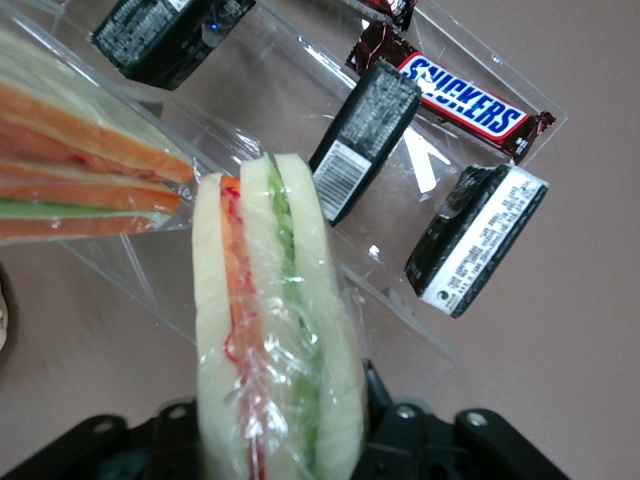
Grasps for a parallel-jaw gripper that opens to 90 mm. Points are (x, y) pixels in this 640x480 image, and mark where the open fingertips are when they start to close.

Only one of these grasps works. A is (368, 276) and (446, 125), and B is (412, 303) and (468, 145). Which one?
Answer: B

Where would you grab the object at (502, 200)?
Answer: [[436, 311], [524, 167]]

